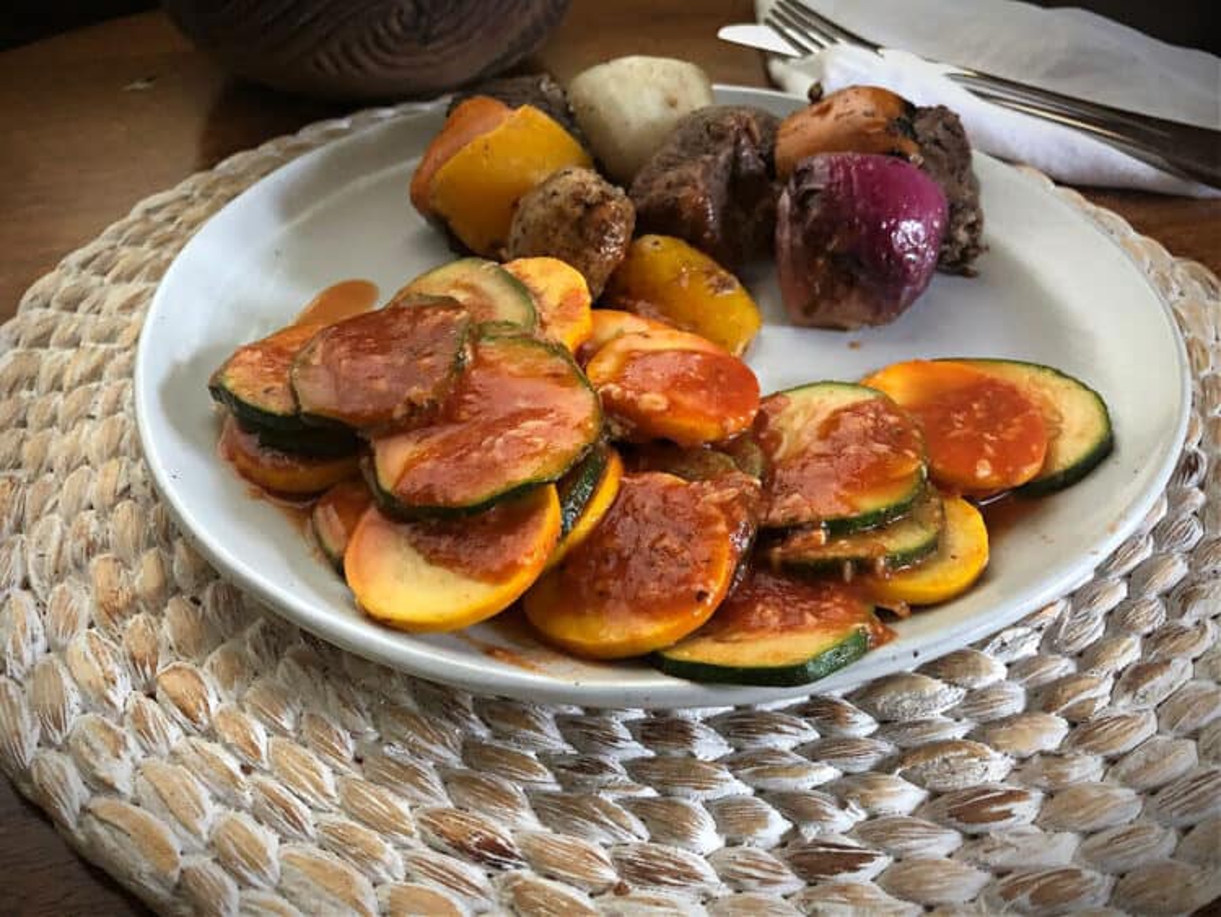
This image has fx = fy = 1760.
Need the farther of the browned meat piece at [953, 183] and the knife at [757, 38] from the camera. knife
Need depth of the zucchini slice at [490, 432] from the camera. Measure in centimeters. 40.7
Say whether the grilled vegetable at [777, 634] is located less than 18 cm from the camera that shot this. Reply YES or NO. NO
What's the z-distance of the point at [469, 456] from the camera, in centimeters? 40.2
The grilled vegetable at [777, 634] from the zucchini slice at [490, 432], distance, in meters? 0.081
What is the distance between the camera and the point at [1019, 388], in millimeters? 449
